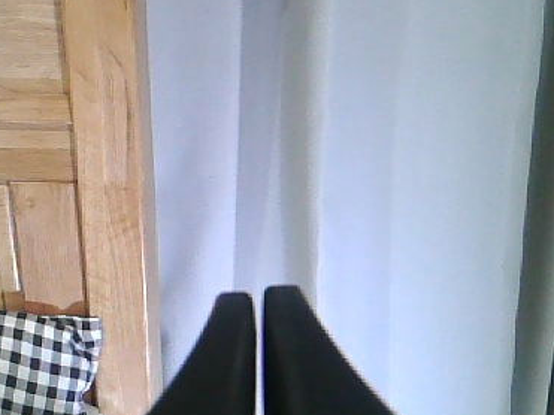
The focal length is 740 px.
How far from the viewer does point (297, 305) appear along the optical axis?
0.361 feet

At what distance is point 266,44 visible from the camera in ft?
2.50

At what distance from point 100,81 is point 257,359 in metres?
0.57

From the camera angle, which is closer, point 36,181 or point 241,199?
point 36,181

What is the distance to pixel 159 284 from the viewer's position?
2.533 feet

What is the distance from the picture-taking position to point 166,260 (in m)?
0.83

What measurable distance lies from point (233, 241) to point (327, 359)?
747 mm

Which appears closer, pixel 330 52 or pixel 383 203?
pixel 330 52

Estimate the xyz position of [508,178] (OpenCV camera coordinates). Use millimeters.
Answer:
(241, -31, 780)

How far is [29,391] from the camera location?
709mm

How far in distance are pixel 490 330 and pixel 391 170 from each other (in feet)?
0.69

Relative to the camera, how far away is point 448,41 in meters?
0.74

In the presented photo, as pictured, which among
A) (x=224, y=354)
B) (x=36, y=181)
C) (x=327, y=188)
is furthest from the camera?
(x=327, y=188)

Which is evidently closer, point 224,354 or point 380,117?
point 224,354

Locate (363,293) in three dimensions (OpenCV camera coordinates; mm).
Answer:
(95, 94, 822)

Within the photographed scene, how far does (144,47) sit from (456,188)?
362mm

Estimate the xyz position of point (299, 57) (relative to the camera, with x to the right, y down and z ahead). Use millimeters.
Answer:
(22, -147, 714)

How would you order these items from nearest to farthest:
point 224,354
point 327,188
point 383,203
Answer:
point 224,354 < point 327,188 < point 383,203

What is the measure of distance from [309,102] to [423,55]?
5.37 inches

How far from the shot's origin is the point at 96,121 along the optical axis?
0.65 metres

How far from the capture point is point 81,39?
61.7 centimetres

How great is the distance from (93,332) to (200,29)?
32.7cm

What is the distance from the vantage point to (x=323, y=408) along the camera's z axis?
83 mm
